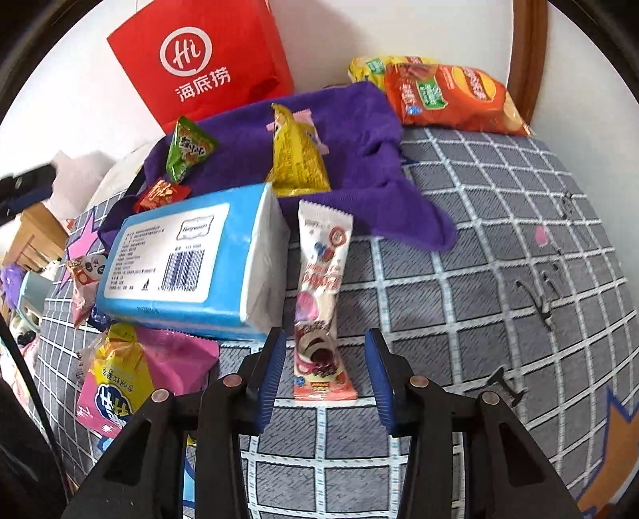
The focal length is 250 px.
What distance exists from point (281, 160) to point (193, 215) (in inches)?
3.40

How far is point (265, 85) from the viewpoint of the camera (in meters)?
0.27

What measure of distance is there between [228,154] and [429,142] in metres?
0.24

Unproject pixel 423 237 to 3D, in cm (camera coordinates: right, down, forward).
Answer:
(7.0, -2.4, 16.2)

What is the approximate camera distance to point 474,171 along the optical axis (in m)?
0.19

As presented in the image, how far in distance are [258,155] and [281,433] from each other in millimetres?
267

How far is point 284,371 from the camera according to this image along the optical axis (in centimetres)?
14.3

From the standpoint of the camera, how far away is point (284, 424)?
0.13m

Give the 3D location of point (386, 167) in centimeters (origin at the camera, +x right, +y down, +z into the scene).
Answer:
(4.7, -7.7, 16.8)

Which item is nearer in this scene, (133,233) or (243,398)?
(243,398)

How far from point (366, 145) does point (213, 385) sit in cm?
21.7

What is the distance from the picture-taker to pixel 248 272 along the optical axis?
4.59 inches

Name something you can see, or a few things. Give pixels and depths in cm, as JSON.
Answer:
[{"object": "long white snack sachet", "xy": [322, 295], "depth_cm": 13.2}, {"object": "blue tissue pack", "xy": [188, 259], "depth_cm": 12.6}]

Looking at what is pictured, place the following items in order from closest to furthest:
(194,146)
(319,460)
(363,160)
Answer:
1. (319,460)
2. (363,160)
3. (194,146)

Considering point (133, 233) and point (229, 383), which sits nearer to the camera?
point (229, 383)

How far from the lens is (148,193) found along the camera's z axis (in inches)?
9.09

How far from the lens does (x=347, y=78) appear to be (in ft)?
1.14

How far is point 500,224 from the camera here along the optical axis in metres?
0.16
